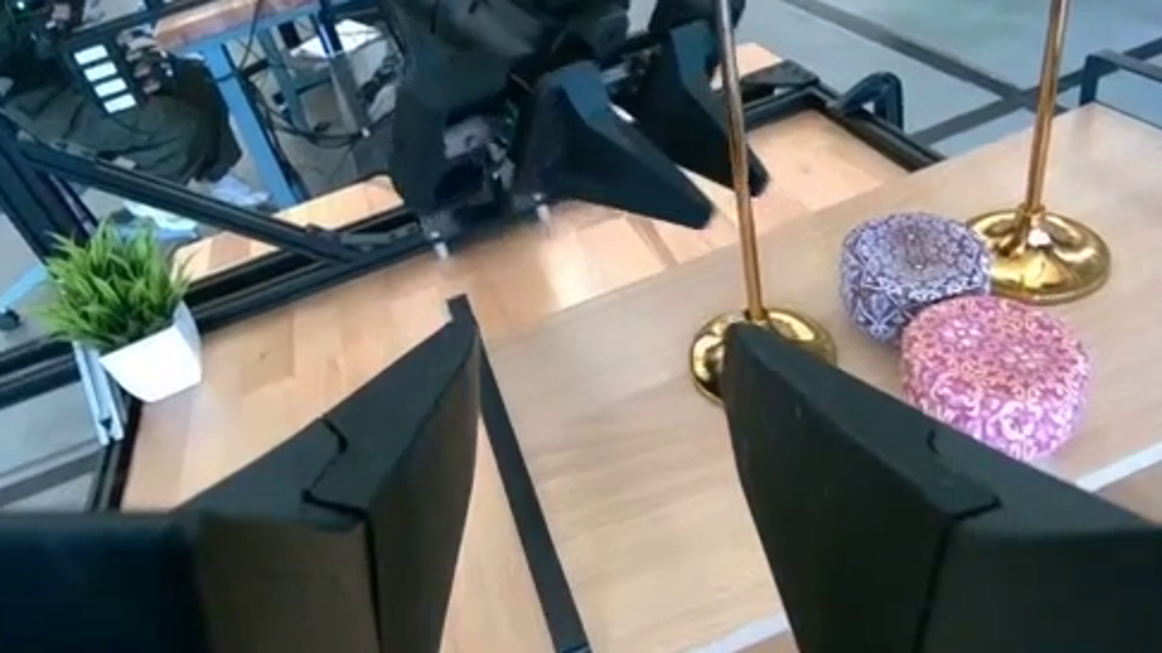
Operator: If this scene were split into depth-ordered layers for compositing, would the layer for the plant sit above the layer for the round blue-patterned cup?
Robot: no
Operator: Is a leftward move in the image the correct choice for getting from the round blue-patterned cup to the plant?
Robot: yes
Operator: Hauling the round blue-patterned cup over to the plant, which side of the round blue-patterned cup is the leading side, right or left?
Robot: left
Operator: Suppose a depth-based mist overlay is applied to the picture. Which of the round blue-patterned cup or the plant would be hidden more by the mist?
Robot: the plant
